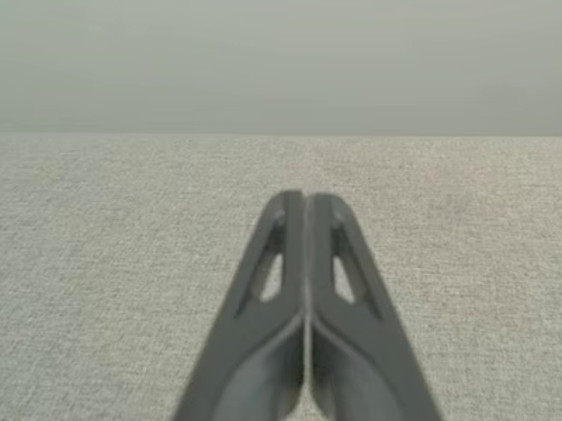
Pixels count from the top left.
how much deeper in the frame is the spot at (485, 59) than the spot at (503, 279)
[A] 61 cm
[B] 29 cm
B
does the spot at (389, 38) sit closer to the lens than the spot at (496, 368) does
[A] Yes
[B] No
B
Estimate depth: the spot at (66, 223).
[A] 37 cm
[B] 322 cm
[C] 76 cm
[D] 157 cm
A
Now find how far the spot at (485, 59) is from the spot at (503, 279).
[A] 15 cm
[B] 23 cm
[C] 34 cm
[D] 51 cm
C
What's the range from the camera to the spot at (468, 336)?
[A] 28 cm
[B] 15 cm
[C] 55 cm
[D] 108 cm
A
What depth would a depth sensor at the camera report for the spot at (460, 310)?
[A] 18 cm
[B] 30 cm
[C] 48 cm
B
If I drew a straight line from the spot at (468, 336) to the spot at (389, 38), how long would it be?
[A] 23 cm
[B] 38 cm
B
